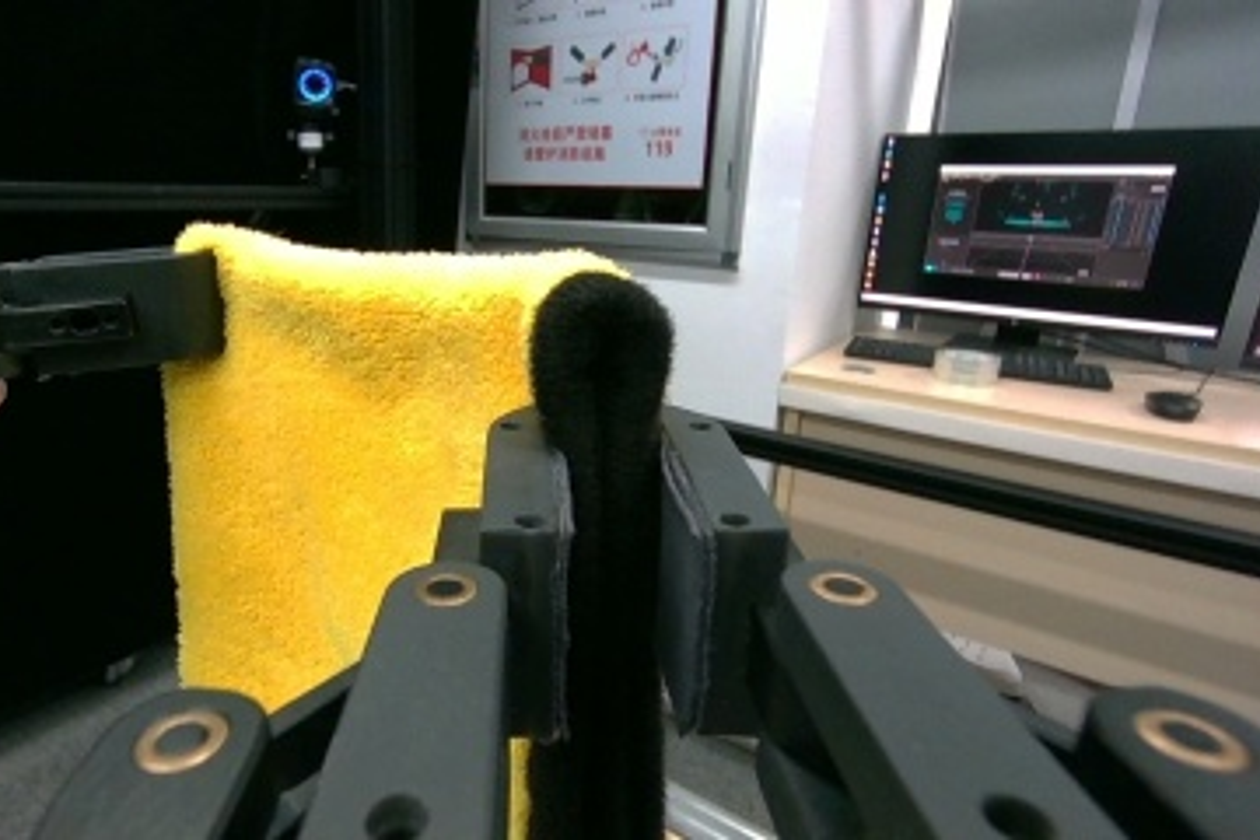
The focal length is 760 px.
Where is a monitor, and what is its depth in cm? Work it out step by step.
Location: (1072, 232)
Opposite edges: (1067, 134), (1067, 330)
Size in pixels = 330 - 134 = 196 px
True size: about 35.5 cm
Depth = focal length * true size / size in pixels = 760 * 35.5 / 196 = 137.7 cm
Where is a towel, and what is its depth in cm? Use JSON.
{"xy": [327, 425], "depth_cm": 16.9}
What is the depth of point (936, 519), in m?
1.288
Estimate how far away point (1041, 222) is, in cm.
141.5
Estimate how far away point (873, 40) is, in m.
1.405
